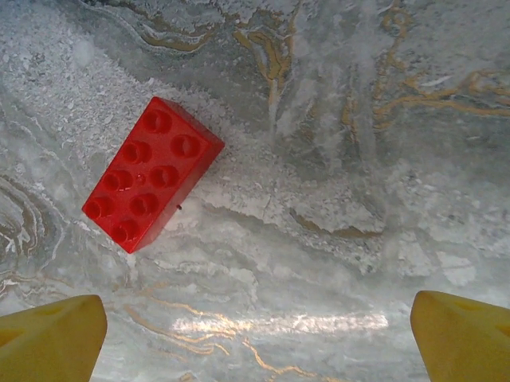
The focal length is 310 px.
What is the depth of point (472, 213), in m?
0.12
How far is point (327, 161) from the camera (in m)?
0.13
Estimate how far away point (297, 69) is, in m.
0.13
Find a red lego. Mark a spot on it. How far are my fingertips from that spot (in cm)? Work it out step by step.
Where the fingertips would meet: pixel (259, 309), depth ≈ 9.3 cm
Red lego: pixel (169, 149), depth ≈ 12.7 cm
Forward = object depth - fingertip depth = 12.7 - 9.3 = 3.4 cm
Right of the fingertips ≈ -3.7 cm
Down from the fingertips ≈ -5.3 cm
Distance = √(forward² + right² + down²) = √(3.4² + (-3.7)² + (-5.3)²) = 7.3 cm
